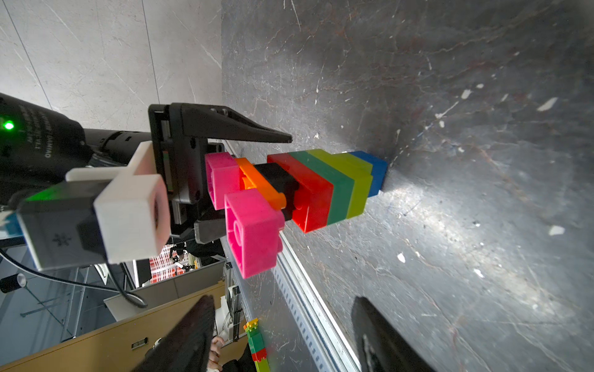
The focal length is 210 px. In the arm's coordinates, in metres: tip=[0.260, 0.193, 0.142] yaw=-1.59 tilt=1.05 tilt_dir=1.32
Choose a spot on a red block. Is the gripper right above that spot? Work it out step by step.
Red block: at (321, 190)
Spot straight below the gripper: (441, 232)
Gap right in the picture ≈ -0.043 m
Gap up in the picture ≈ 0.033 m
Picture right, in the arm's axes = (cos(yaw), sin(yaw)) = (cos(-1.59), sin(-1.59)) = (-0.019, -1.000)
Picture up, in the arm's axes = (-sin(yaw), cos(yaw)) = (1.000, -0.019)
Move = gap right * picture right + gap up * picture up = -0.043 * (-0.019, -1.000) + 0.033 * (1.000, -0.019) = (0.034, 0.042) m
Goal = tip + move = (0.260, 0.193) + (0.034, 0.042) = (0.294, 0.235) m
Distance to move = sqrt(0.034^2 + 0.042^2) = 0.054 m
Lined up (within 0.02 m)? 0.054 >= 0.02, so no
